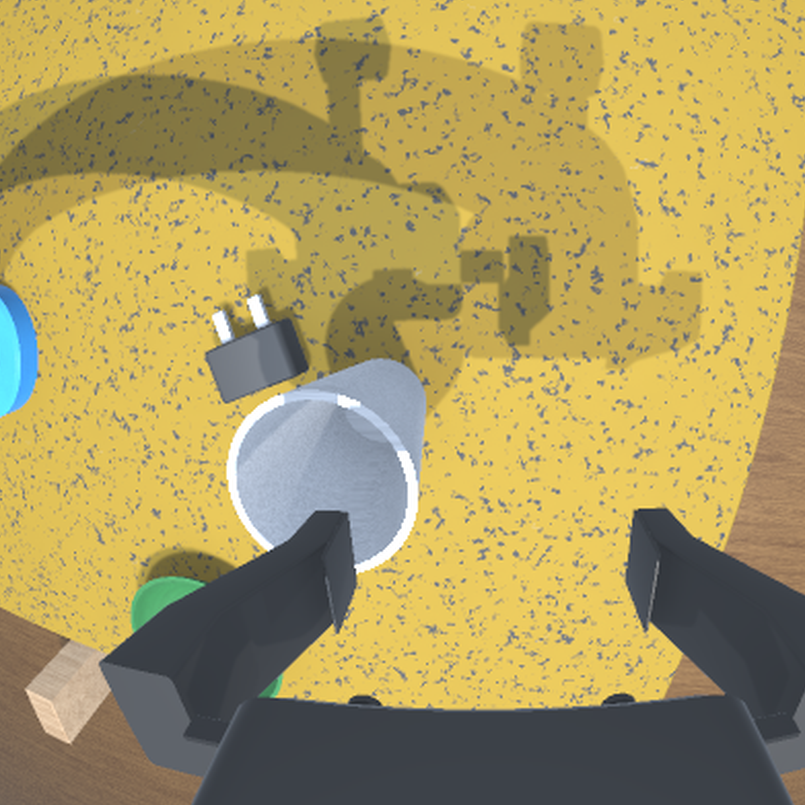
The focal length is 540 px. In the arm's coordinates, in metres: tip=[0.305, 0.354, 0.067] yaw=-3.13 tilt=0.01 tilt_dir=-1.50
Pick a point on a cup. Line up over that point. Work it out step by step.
Cup: at (334, 458)
Going straight down, the gripper lands at: (490, 412)
Offset right in the picture ≈ -0.071 m
Offset up in the picture ≈ -0.009 m
Picture right, in the arm's axes = (cos(yaw), sin(yaw)) = (cos(-3.13), sin(-3.13)) = (-1.000, -0.012)
Picture up, in the arm's axes = (-sin(yaw), cos(yaw)) = (0.012, -1.000)
Move = offset right * picture right + offset up * picture up = -0.071 * (-1.000, -0.012) + (-0.009) * (0.012, -1.000) = (0.071, 0.010) m
Goal = tip + move = (0.305, 0.354) + (0.071, 0.010) = (0.376, 0.364) m
Distance to move = sqrt(0.071^2 + 0.010^2) = 0.072 m
Already lined up (within 0.02 m)? 0.072 >= 0.02, so no
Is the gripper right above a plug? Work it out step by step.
Plug: at (254, 355)
Going straight down, the gripper lands at: (490, 412)
Offset right in the picture ≈ -0.114 m
Offset up in the picture ≈ 0.037 m
Picture right, in the arm's axes = (cos(yaw), sin(yaw)) = (cos(-3.13), sin(-3.13)) = (-1.000, -0.012)
Picture up, in the arm's axes = (-sin(yaw), cos(yaw)) = (0.012, -1.000)
Move = offset right * picture right + offset up * picture up = -0.114 * (-1.000, -0.012) + 0.037 * (0.012, -1.000) = (0.114, -0.036) m
Goal = tip + move = (0.305, 0.354) + (0.114, -0.036) = (0.419, 0.318) m
Distance to move = sqrt(0.114^2 + (-0.036)^2) = 0.120 m
Lined up (within 0.02 m)? 0.120 >= 0.02, so no
